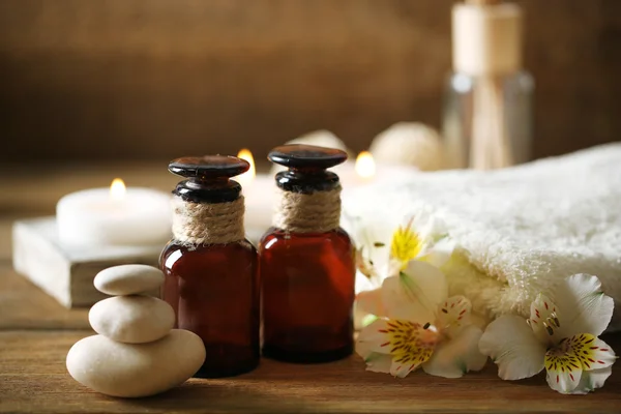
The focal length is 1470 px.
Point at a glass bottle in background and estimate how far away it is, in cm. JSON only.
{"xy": [212, 265], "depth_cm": 67.1}
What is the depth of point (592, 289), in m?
0.67
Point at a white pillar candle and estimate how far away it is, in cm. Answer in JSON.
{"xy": [114, 216], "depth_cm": 81.0}
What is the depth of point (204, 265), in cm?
67.1
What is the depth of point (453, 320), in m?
0.69
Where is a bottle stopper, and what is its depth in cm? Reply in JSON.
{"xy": [208, 178], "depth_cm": 66.6}
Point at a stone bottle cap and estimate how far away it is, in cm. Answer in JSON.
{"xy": [306, 168], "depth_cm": 68.1}
